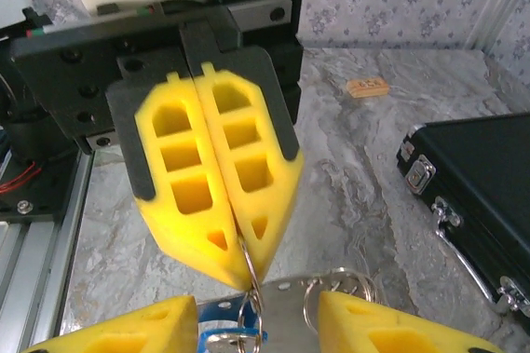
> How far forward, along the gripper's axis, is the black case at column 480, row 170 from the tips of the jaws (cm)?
25.8
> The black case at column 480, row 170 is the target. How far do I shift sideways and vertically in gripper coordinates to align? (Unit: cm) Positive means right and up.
22.6, -8.0
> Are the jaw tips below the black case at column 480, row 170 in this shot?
yes
